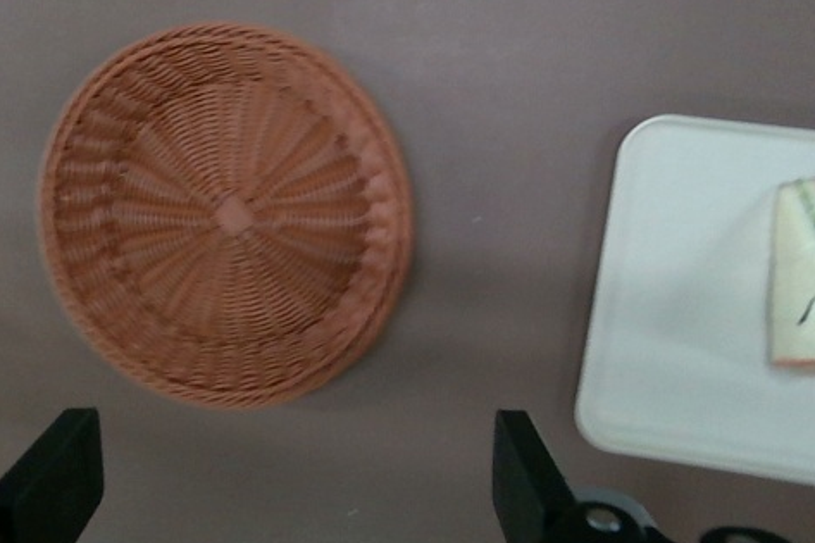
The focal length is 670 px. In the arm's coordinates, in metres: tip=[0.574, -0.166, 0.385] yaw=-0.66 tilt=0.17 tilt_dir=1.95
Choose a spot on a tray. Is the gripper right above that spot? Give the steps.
Tray: at (691, 316)
Going straight down, the gripper lands at: (398, 240)
Error right in the picture ≈ 0.222 m
Error up in the picture ≈ -0.066 m
Picture right, in the arm's axes = (cos(yaw), sin(yaw)) = (cos(-0.66), sin(-0.66)) = (0.790, -0.613)
Picture up, in the arm's axes = (-sin(yaw), cos(yaw)) = (0.613, 0.790)
Move = error right × picture right + error up × picture up = 0.222 × (0.790, -0.613) + (-0.066) × (0.613, 0.790) = (0.135, -0.188) m
New position = tip + move = (0.574, -0.166) + (0.135, -0.188) = (0.709, -0.354) m
Distance to move = √(0.135² + (-0.188)²) = 0.231 m
Lined up (within 0.02 m)? 0.231 ≥ 0.02, so no
